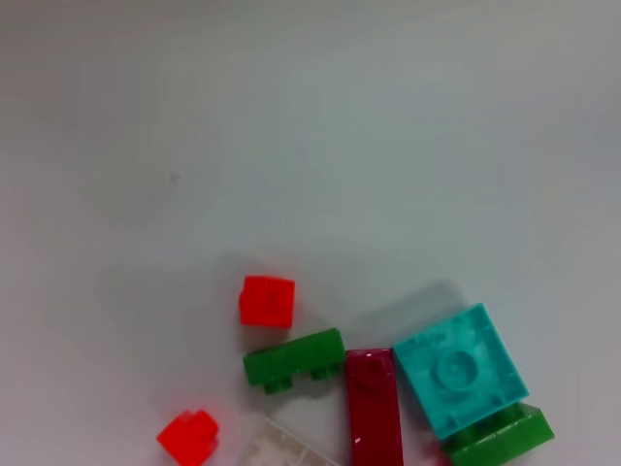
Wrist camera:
farther from lens, point <609, 47> or the green block at pixel <293, 358> - Point <609, 47>
est. distance the teal block at pixel <458, 369> to the green block at pixel <293, 358> - 0.052 m
the teal block at pixel <458, 369> observed depth - 0.187 m
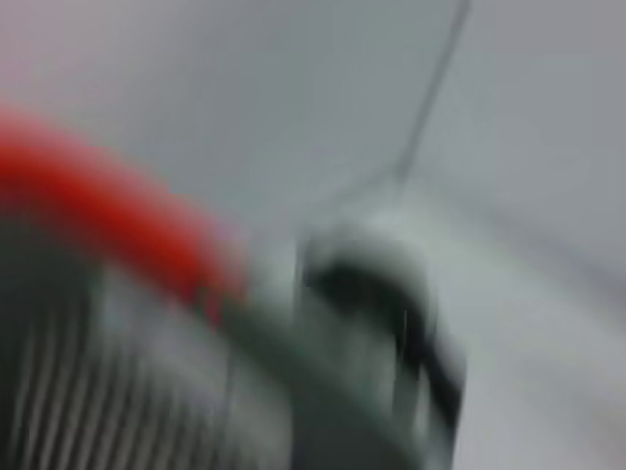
farther from lens, point <119, 333> or point <370, 407> - Point <119, 333>
est. distance point <509, 2> to point <155, 0> - 0.445 m
point <155, 0> observed depth - 0.489 m
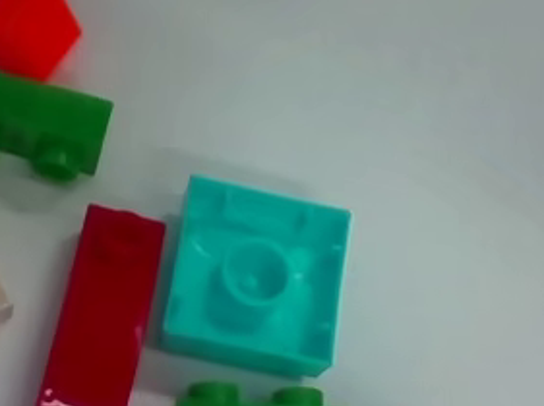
farther from lens, the teal block at pixel <258, 275> or point <349, 70> - Point <349, 70>
est. distance the teal block at pixel <258, 275> to point <436, 283> - 0.040 m
point <157, 325> observed depth - 0.219 m
